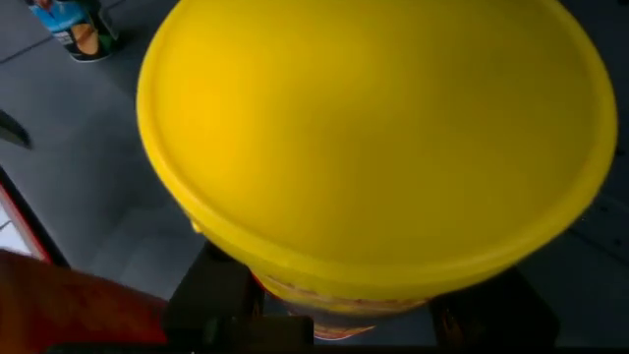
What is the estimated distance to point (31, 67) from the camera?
0.386 m

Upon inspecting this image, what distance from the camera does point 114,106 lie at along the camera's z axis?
342 mm

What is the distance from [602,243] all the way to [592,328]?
2.40 inches

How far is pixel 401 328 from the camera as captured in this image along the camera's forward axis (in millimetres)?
210

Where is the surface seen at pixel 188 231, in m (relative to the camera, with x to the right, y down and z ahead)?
(-0.101, 0.044, 0.261)

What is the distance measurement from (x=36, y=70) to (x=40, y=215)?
0.714 ft

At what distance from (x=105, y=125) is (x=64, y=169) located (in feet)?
0.189

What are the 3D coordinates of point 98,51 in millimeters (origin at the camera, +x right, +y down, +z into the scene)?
(-250, -147, 373)

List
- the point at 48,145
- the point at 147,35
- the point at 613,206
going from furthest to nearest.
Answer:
the point at 147,35 > the point at 48,145 > the point at 613,206

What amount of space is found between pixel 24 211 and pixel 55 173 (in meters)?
0.040

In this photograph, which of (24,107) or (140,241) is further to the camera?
(24,107)

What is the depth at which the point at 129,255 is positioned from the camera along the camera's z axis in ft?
0.825

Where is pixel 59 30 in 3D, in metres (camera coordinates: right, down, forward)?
(-0.272, -0.158, 0.344)

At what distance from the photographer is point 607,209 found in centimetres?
21.1

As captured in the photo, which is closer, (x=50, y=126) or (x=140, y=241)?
(x=140, y=241)

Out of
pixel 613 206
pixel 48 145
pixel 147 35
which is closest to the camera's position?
pixel 613 206

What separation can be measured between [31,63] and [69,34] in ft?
0.297

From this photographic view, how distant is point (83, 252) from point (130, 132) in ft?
0.407

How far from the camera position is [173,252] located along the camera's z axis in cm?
25.1

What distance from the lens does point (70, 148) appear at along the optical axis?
0.313 meters

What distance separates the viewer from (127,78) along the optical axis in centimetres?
36.4

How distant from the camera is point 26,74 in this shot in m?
0.379

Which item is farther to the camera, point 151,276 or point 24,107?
point 24,107
